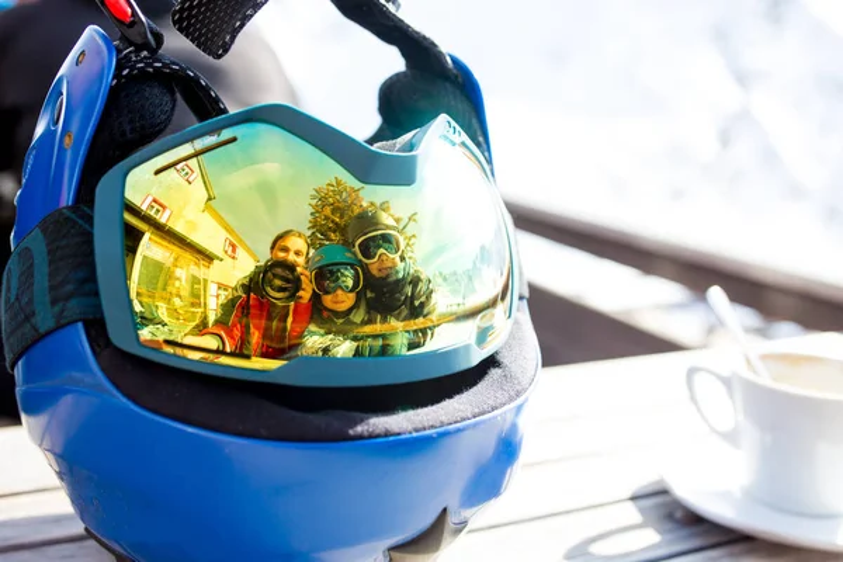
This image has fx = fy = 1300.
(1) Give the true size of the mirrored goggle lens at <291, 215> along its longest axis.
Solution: It's 14.4 cm long.
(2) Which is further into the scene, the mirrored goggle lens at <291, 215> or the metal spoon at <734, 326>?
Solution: The metal spoon, by depth.
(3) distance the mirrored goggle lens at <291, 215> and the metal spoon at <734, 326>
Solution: Approximately 29.7 cm.
